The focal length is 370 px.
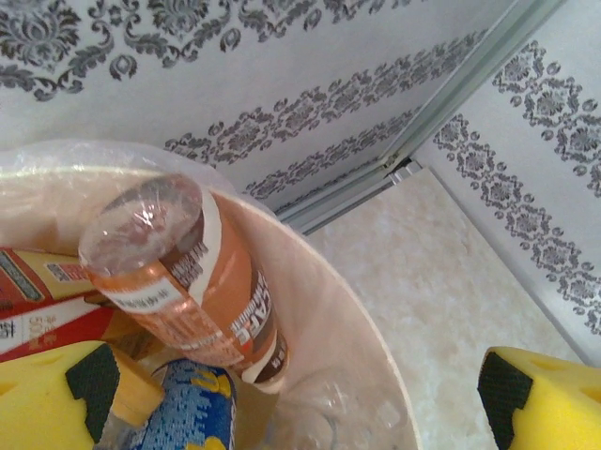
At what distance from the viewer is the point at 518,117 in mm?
491

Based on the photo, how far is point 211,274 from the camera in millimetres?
148

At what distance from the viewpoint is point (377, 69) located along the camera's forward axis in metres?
0.35

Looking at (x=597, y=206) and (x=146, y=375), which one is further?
(x=597, y=206)

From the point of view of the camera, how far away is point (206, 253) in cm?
14.5

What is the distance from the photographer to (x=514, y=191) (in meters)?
0.54

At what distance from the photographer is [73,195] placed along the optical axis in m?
0.17

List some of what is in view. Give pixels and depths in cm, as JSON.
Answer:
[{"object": "blue-labelled bottle", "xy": [192, 412], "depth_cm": 19.2}, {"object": "orange-brown labelled bottle", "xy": [189, 272], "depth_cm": 14.1}]

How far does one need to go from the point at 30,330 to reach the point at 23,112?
9.5 centimetres

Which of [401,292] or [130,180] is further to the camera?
[401,292]

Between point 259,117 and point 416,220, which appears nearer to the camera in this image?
point 259,117

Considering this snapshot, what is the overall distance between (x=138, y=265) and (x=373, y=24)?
0.25 meters

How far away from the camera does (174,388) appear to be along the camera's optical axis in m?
0.20

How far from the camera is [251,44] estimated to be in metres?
0.21

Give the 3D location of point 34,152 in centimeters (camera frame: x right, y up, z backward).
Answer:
(-11.0, 3.2, -15.5)

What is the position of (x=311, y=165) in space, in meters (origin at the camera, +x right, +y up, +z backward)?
(0.022, 0.081, -0.479)

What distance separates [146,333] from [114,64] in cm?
14.8

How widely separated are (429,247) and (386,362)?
443 mm
